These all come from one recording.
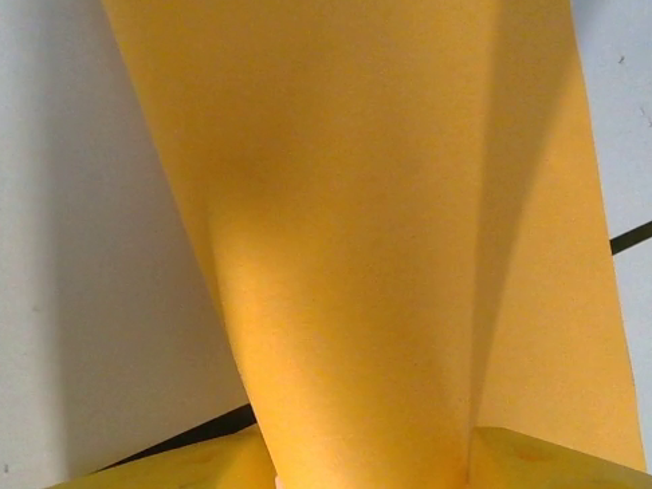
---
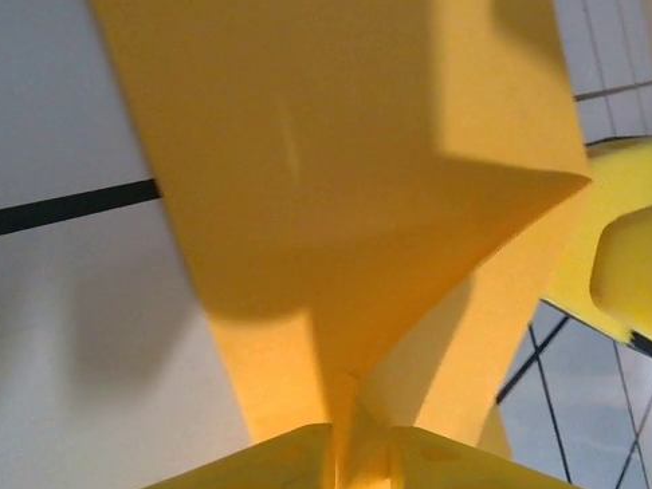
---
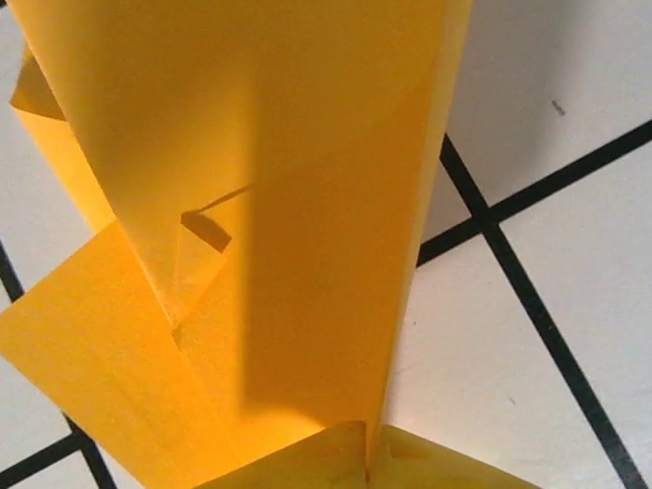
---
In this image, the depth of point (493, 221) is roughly 109 mm.
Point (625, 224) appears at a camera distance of 105 mm.
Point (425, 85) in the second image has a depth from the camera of 163 mm.
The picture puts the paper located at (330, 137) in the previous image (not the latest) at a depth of 139 mm.
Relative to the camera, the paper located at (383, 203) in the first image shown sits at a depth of 93 mm.
